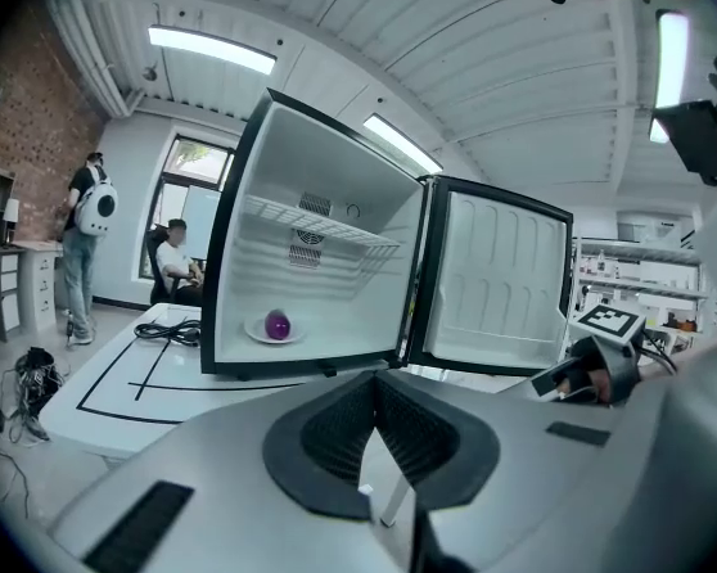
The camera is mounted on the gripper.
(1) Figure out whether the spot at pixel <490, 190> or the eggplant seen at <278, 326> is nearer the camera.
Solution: eggplant seen at <278, 326>
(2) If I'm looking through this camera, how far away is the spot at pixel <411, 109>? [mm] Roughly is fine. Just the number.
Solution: 1483
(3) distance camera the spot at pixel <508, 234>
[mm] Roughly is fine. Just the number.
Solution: 384
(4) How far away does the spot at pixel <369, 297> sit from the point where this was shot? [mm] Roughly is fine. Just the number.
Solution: 556
